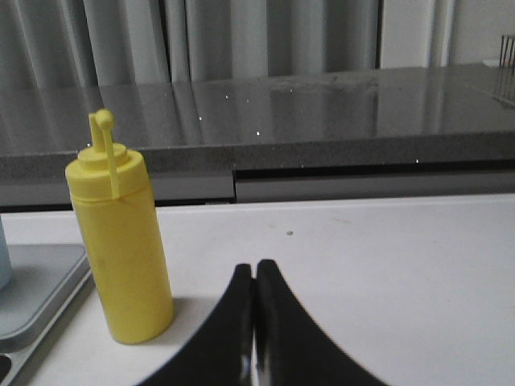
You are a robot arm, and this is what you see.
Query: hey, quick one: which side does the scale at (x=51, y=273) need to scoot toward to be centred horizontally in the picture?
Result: Right.
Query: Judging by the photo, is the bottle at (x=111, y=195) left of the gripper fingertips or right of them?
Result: Left.
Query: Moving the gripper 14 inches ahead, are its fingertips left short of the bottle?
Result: No.
